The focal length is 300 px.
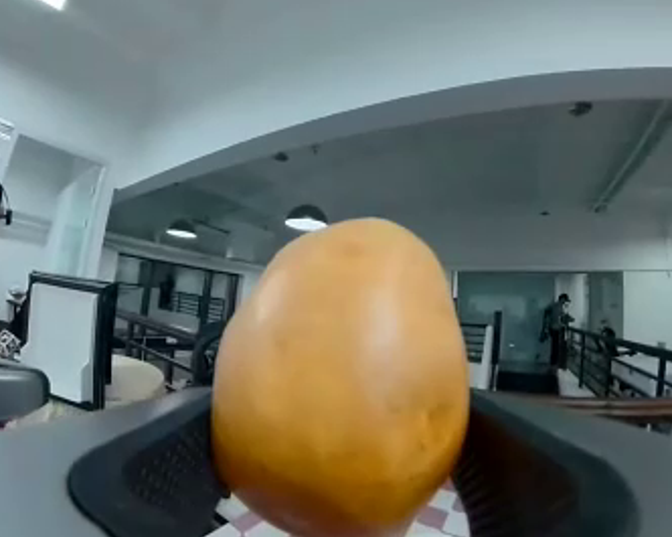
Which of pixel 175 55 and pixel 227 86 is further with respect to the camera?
pixel 175 55

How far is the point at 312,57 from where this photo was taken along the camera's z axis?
5.043ft

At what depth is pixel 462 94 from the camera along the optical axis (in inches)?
43.49

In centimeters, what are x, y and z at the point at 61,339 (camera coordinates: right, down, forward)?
(-98.7, 27.1, 88.1)

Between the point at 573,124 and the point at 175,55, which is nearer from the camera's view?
the point at 175,55

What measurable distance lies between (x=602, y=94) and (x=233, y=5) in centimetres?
294.7

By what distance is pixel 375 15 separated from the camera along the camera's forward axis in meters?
1.346

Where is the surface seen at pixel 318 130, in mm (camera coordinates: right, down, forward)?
(-93, -731, 1521)

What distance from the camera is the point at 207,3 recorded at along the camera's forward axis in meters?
2.080

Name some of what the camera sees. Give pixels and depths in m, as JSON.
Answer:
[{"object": "yellow-orange mango-like fruit", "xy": [339, 381], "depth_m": 0.056}]

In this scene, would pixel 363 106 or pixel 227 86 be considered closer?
pixel 363 106

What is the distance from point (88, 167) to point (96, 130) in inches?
15.12

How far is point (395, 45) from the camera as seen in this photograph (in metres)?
1.255

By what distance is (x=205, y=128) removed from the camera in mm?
1996

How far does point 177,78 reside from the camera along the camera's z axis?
8.151 ft

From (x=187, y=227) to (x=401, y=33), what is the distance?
4.911m

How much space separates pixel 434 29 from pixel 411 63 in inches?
8.96

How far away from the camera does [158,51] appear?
8.455ft
